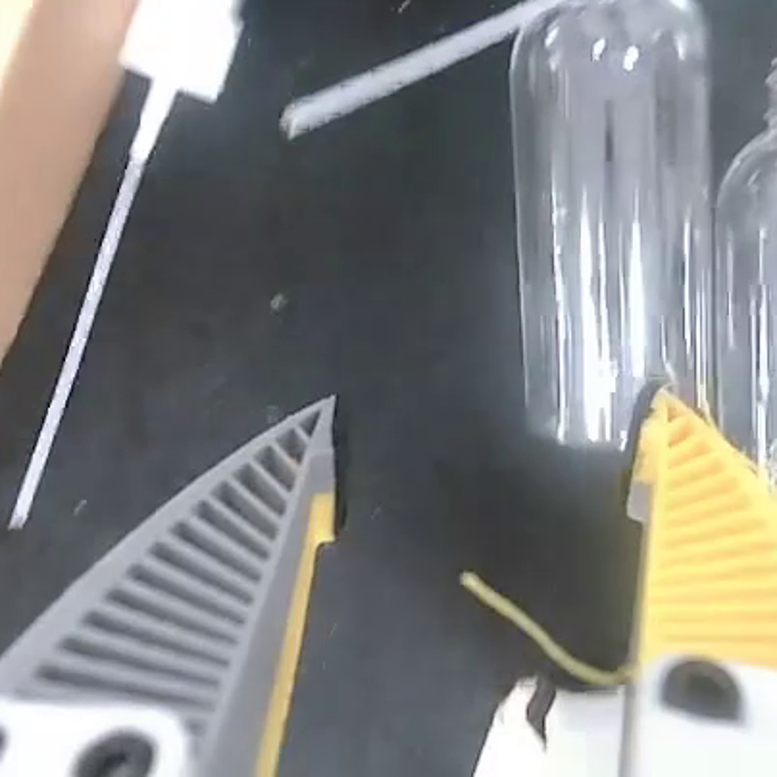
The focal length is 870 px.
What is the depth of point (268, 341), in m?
0.24
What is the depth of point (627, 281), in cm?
21.6
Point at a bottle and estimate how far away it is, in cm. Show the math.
Pixel: (610, 66)
Edges: (518, 210), (709, 204)
Apparent size = sqrt((709 - 518)^2 + (210 - 204)^2) = 191 px
Real size: about 4.7 cm
Depth = focal length * real size / apparent size = 870 * 4.7 / 191 = 21.4 cm
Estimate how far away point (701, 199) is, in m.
0.21
